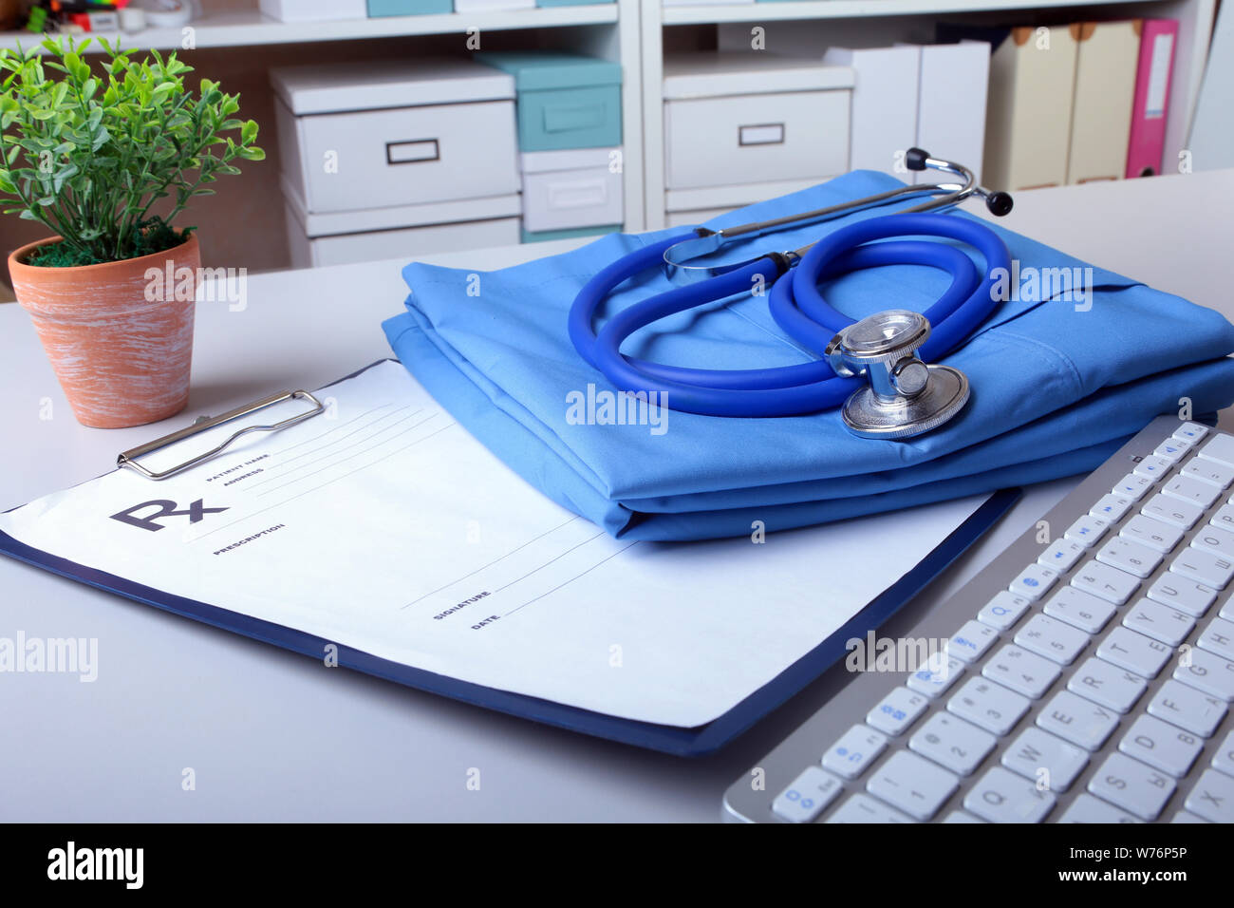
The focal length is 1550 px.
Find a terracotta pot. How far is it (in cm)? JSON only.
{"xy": [115, 330], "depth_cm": 82.5}
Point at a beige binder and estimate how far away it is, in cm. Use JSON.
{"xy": [1031, 109], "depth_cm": 192.8}
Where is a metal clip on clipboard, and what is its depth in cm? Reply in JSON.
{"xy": [213, 423], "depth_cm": 82.8}
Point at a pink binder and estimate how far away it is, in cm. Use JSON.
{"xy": [1151, 97], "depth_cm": 198.3}
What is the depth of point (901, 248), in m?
0.87
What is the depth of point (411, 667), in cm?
69.3
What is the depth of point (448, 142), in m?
1.71
